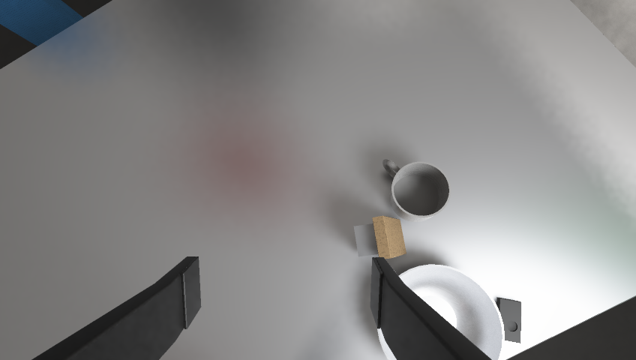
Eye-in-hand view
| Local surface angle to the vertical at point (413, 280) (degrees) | 43° |
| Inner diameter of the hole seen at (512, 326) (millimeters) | 16 mm |
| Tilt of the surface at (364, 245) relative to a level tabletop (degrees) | 0° |
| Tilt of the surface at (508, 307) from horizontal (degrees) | 0° |
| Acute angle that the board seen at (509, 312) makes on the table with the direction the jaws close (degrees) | 82° |
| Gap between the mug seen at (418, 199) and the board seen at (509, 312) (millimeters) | 164 mm |
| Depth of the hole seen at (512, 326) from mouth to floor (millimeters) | 4 mm |
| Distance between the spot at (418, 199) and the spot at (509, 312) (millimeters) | 225 mm |
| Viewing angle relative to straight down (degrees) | 16° |
